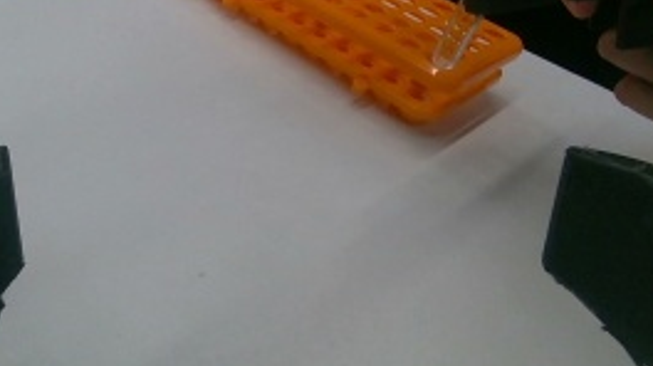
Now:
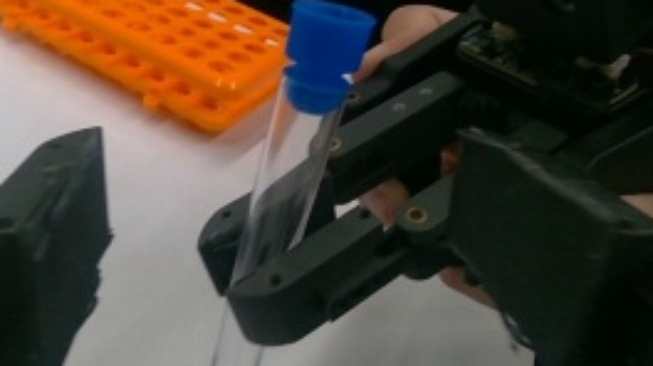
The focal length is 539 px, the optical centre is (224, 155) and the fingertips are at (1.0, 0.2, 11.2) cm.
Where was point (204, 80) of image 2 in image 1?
[420, 68]
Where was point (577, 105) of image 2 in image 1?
out of view
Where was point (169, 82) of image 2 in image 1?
[378, 69]
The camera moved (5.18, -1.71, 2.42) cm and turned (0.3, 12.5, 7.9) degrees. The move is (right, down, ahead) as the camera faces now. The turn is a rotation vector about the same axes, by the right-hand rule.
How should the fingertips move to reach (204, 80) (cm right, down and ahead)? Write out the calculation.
In image 1: (420, 68)
Lens distortion: small
Without the rotation = (420, 68) rotated by (-0.3, -12.5, -7.9) degrees = (282, 58)
Parallax in x = 282 - 204 = 78 px
Pixels from centre = 282 - 224 = 58 px
Depth = (focal length * move right - pixels from centre * move ahead) / parallax = (539 * 5.18 - 58 * 2.42) / 78 = (2792.02 - 140.36) / 78 = 2651.66 / 78 = 34.0 cm
Right of the camera = (x - centre x) * depth / focal length = (204 - 224) * 34.0 / 539 = -1.3 cm
Down from the camera = (y - centre y) * depth / focal length = (80 - 155) * 34.0 / 539 = -4.7 cm
From the fingertips = (right, down, depth) - fingertips = (-1.3, -4.7, 34.0) - (1.0, 0.2, 11.2) = (-2.3, -4.9, 22.8) cm
Would closing now pinch that exact spot? no
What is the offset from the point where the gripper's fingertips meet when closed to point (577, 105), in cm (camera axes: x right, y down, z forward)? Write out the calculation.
In image 1: out of view, so can't triangulate
Depth by eye ~ 13.0 cm
Right of the camera = (x - centre x) * depth / focal length = (577 - 224) * 13.0 / 539 = 8.5 cm
Down from the camera = (y - centre y) * depth / focal length = (105 - 155) * 13.0 / 539 = -1.2 cm
From the fingertips = (right, down, depth) - fingertips = (8.5, -1.2, 13.0) - (1.0, 0.2, 11.2) = (7.5, -1.4, 1.8) cm
Would closing now pinch that exact spot? no
